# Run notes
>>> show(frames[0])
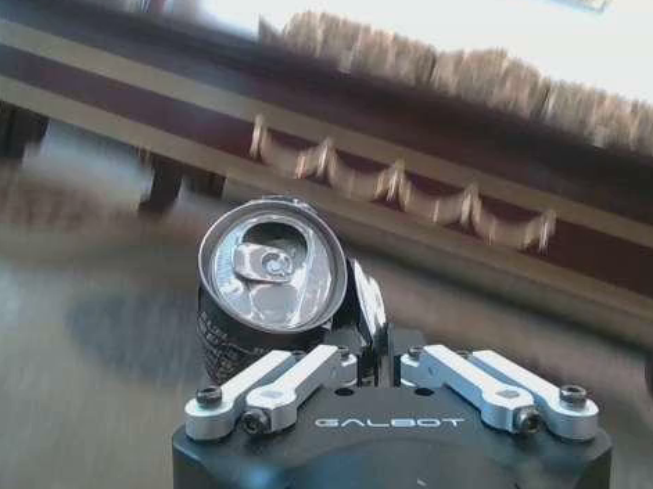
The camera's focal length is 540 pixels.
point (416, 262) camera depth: 189 centimetres.
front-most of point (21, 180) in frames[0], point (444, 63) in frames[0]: Point (21, 180) in frames[0].
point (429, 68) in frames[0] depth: 236 centimetres.
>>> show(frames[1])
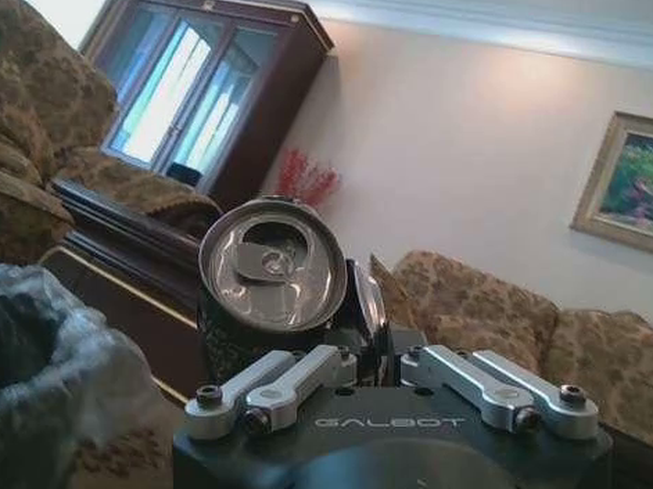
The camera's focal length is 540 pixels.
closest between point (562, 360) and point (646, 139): Point (562, 360).
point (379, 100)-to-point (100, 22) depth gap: 55 centimetres.
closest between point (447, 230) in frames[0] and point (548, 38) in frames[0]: Point (447, 230) in frames[0].
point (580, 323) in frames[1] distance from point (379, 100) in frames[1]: 168 centimetres.
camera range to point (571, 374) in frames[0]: 134 centimetres.
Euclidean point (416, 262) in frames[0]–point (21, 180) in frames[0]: 124 centimetres.
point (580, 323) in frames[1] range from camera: 213 centimetres.
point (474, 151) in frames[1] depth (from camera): 279 centimetres.
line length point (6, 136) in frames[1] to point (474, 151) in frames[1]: 210 centimetres.
